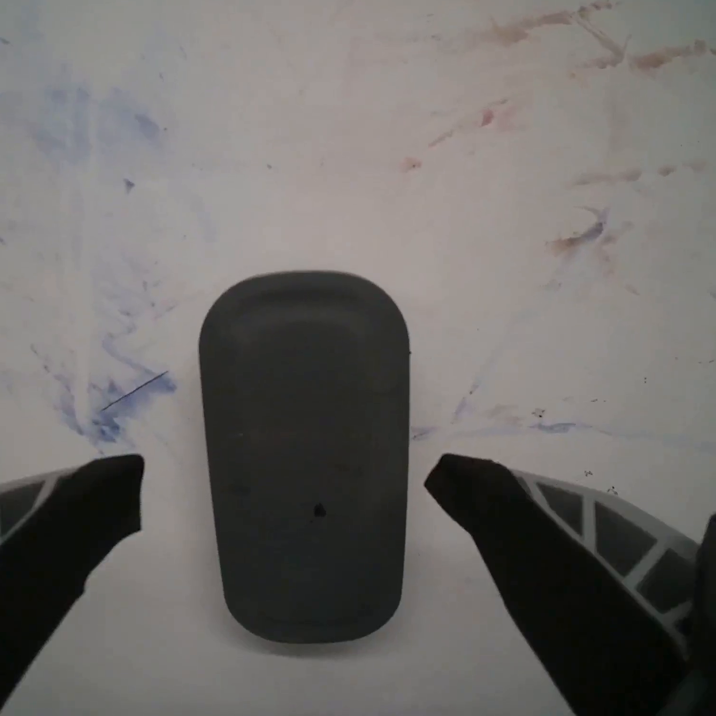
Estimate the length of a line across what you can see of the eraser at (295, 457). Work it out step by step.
Physical span ≈ 5.9 cm
Opposite edges: (208, 461), (408, 453)
Span in pixels = sqrt((408 - 208)^2 + (461 - 453)^2) = 200 px
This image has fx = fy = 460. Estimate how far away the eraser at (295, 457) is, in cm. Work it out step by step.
Distance from the camera = focal length * physical span / span in pixels = 460 * 5.9 / 200 = 13.6 cm
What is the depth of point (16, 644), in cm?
6.9
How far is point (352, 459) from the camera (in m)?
0.133
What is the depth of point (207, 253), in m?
0.143
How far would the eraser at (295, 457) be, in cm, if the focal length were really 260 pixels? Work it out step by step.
Distance from the camera = focal length * physical span / span in pixels = 260 * 5.9 / 200 = 7.7 cm
